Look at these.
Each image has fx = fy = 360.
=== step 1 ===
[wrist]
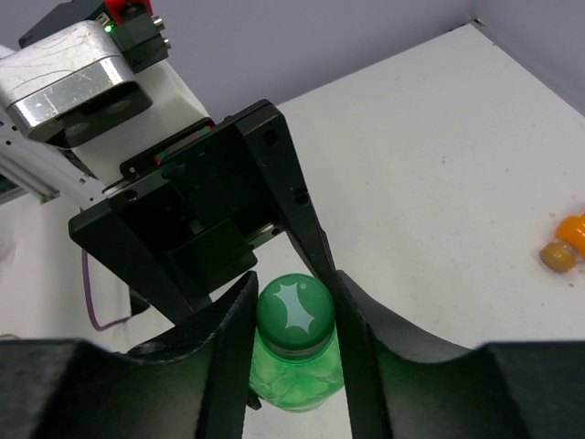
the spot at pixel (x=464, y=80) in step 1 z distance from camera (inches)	27.5
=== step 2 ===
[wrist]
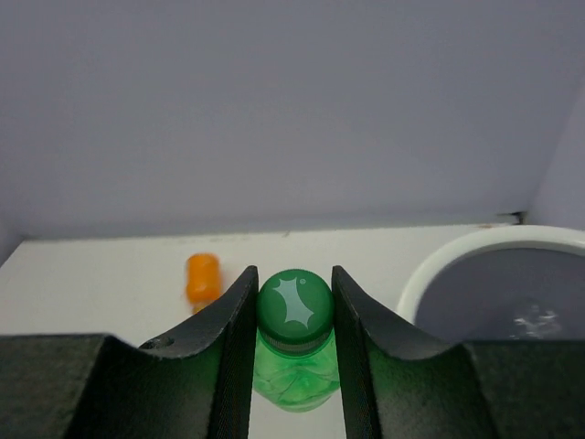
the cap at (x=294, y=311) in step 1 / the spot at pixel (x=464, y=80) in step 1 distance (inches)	28.6
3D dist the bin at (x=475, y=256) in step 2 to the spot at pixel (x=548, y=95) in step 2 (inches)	15.8
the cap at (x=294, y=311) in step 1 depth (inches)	5.1
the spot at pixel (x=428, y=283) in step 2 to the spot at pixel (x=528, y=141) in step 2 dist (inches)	18.5
